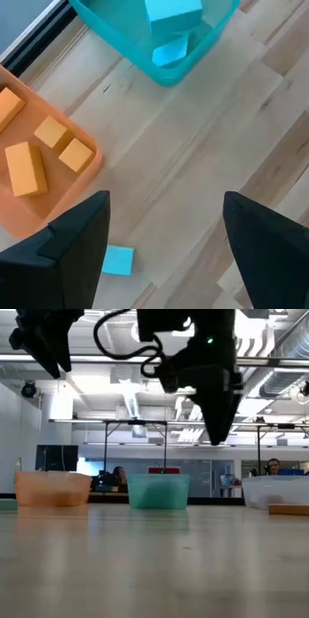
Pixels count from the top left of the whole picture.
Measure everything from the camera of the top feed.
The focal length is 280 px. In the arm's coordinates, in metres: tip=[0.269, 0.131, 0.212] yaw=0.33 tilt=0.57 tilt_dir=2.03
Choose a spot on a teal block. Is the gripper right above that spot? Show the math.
Teal block: pixel (119, 260)
Where the gripper would land: (172, 214)
Error right in the image ≈ -0.061 m
Error up in the image ≈ -0.051 m
Image right, in the arm's axes = (cos(yaw), sin(yaw)) = (cos(0.33), sin(0.33)) = (0.946, 0.324)
Image up, in the arm's axes = (-sin(yaw), cos(yaw)) = (-0.324, 0.946)
Move = error right · image right + error up · image up = -0.061 · (0.946, 0.324) + (-0.051) · (-0.324, 0.946) = (-0.041, -0.068) m
New position = tip + move = (0.269, 0.131) + (-0.041, -0.068) = (0.228, 0.063) m
Distance to move = √((-0.041)² + (-0.068)²) = 0.079 m
Lined up (within 0.02 m)? 0.079 ≥ 0.02, so no
